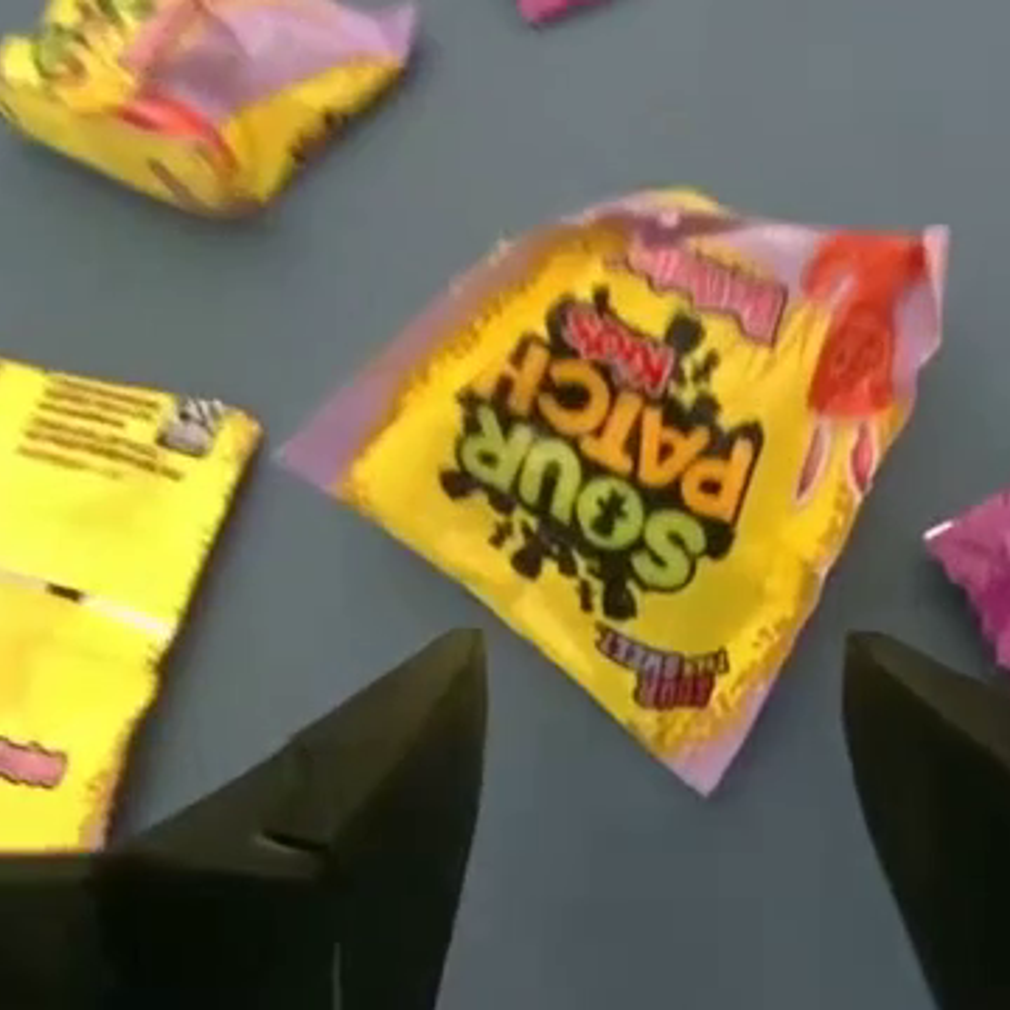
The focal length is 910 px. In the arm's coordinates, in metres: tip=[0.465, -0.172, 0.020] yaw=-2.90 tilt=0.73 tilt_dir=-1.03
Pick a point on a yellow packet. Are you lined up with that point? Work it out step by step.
Yellow packet: at (627, 481)
Where the gripper would land if lowered vertically: (686, 675)
Gap right in the image ≈ -0.005 m
Gap up in the image ≈ 0.022 m
Image right, in the arm's axes = (cos(yaw), sin(yaw)) = (cos(-2.90), sin(-2.90)) = (-0.971, -0.239)
Image up, in the arm's axes = (-sin(yaw), cos(yaw)) = (0.239, -0.971)
Move = gap right * image right + gap up * image up = -0.005 * (-0.971, -0.239) + 0.022 * (0.239, -0.971) = (0.010, -0.020) m
Goal = tip + move = (0.465, -0.172) + (0.010, -0.020) = (0.475, -0.192) m
Length of the move = sqrt(0.010^2 + (-0.020)^2) = 0.022 m
Lined up (within 0.02 m)? 0.022 >= 0.02, so no
